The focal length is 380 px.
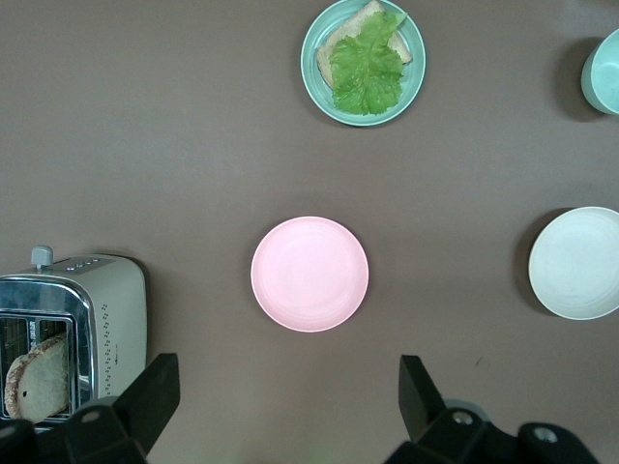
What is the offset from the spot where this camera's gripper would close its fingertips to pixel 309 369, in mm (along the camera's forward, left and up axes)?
(509, -6, -178)

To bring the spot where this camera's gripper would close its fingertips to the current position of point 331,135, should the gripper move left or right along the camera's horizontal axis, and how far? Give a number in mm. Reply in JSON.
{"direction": "right", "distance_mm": 41}

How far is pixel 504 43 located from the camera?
2.002 ft

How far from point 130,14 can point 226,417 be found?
2.316 ft

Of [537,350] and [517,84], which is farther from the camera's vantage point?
[537,350]

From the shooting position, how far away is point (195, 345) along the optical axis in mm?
665

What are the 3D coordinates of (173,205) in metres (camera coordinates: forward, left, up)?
(0.634, 0.236, 0.052)

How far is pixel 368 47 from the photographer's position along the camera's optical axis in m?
0.579

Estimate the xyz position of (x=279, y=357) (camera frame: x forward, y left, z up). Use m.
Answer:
(0.670, 0.060, -0.217)

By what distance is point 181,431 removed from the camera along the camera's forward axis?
68.4cm

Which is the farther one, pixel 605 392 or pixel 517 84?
pixel 605 392

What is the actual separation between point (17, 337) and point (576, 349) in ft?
2.959

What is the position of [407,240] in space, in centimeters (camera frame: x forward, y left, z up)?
(64.8, -16.4, -0.7)

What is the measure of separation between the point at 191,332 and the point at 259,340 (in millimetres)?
122

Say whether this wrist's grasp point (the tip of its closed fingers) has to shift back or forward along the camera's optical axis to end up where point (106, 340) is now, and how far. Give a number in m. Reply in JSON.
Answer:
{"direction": "forward", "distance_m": 0.364}

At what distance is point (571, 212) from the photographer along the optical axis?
621 mm

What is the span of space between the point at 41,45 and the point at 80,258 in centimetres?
34.9

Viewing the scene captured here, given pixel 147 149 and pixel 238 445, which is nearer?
pixel 147 149

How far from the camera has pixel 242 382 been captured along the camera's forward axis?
67.4 cm

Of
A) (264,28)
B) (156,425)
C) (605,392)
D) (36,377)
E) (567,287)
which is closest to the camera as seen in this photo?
(156,425)

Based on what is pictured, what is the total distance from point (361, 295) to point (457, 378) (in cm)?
24.6

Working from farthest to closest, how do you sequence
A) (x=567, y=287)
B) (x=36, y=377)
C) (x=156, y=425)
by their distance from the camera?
(x=567, y=287)
(x=36, y=377)
(x=156, y=425)

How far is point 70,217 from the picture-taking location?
634 millimetres

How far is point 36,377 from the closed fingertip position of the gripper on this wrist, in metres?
0.479

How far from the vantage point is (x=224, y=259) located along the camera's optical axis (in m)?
0.648

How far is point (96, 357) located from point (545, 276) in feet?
2.333

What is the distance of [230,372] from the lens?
672mm
